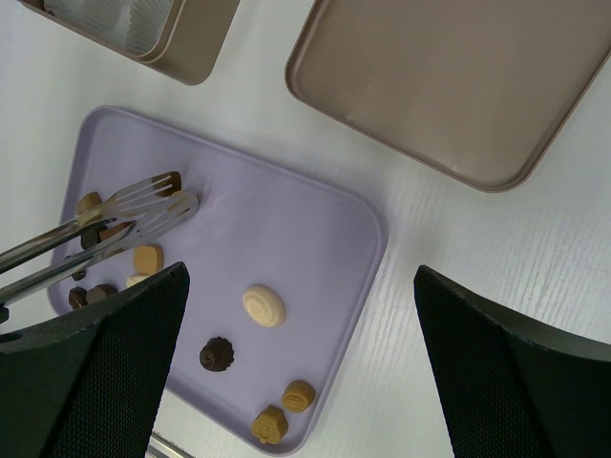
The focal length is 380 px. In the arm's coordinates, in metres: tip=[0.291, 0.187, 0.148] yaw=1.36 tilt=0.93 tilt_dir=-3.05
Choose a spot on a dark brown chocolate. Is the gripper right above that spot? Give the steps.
Dark brown chocolate: at (215, 357)
Spot straight below the gripper: (371, 252)
Offset right in the picture ≈ -0.126 m
Offset up in the picture ≈ -0.089 m
Picture right, in the arm's axes = (cos(yaw), sin(yaw)) = (cos(1.36), sin(1.36)) = (0.209, 0.978)
Picture up, in the arm's axes = (-sin(yaw), cos(yaw)) = (-0.978, 0.209)
Move = offset right × picture right + offset up × picture up = -0.126 × (0.209, 0.978) + (-0.089) × (-0.978, 0.209) = (0.061, -0.142) m
New position = tip + move = (0.291, 0.187) + (0.061, -0.142) = (0.352, 0.045) m
Distance to move = √(0.061² + (-0.142)²) = 0.155 m
Lined up (within 0.02 m)? 0.155 ≥ 0.02, so no
